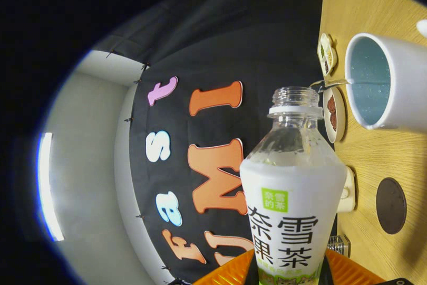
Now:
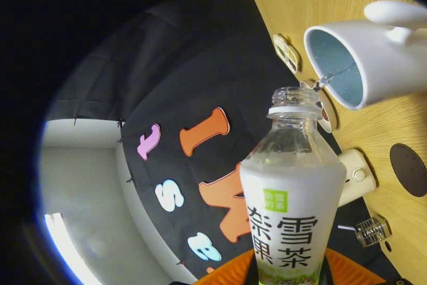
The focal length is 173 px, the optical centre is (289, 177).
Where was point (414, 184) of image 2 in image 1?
[389, 221]
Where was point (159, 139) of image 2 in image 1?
[172, 91]
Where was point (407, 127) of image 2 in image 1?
[406, 166]
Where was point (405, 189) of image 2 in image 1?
[378, 222]
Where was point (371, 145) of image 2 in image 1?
[365, 169]
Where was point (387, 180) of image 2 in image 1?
[366, 207]
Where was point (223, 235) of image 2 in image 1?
[192, 203]
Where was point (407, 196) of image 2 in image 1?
[378, 228]
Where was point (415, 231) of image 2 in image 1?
[369, 262]
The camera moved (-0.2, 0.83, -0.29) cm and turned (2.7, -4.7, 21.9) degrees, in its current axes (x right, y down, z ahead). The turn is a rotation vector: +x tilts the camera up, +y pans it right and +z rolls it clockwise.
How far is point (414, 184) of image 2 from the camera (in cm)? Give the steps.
Same point in image 1: (389, 221)
Lens distortion: too large to triangulate
Depth by eye ≈ 22.8 cm
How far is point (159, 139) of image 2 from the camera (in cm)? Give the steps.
Same point in image 1: (172, 91)
Lens distortion: too large to triangulate
Depth by eye ≈ 78.2 cm
